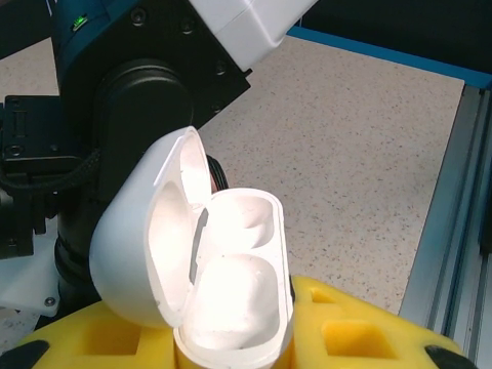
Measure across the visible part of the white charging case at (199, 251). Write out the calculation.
True span: about 3.7 cm
Opposite edges: (117, 194), (291, 315)
Span in pixels = sqrt((291 - 117)^2 + (315 - 194)^2) = 212 px
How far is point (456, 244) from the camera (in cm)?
40.7
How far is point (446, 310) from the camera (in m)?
0.351
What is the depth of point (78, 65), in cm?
13.4
